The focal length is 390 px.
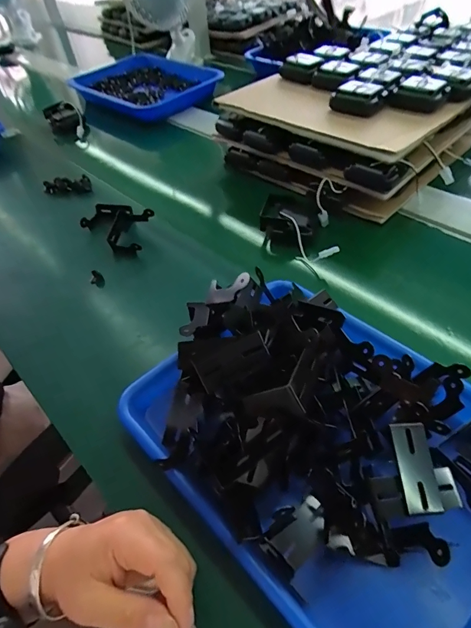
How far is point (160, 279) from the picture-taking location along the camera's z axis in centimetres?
56.5

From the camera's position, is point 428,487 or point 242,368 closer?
point 428,487

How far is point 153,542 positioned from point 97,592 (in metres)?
0.045

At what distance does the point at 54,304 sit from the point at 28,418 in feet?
0.760

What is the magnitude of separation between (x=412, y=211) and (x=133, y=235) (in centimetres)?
45.8

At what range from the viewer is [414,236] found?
64.6cm

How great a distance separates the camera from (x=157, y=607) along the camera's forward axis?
0.772ft

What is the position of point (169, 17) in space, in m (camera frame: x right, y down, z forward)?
(-0.169, -0.757, 0.990)

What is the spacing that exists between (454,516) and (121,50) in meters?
1.802

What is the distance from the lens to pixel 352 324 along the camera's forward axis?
1.278 ft

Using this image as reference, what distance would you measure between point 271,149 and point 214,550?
552 mm

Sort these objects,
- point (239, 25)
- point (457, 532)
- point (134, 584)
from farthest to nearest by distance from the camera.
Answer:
point (239, 25)
point (457, 532)
point (134, 584)

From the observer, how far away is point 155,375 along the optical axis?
0.391 m

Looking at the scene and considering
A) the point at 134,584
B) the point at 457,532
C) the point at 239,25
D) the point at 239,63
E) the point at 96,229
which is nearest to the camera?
the point at 134,584

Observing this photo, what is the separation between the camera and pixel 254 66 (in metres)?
1.042

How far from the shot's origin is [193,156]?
110.2 centimetres

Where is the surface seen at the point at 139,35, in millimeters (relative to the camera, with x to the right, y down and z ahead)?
(-331, -963, 1339)

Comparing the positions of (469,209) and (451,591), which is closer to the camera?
(451,591)

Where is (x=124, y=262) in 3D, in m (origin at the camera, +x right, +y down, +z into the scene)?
(-0.162, -0.075, 0.565)

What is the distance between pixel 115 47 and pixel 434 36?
116.3 centimetres

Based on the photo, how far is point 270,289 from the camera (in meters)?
0.463

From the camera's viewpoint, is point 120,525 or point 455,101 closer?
point 120,525

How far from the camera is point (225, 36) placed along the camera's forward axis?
47.66 inches
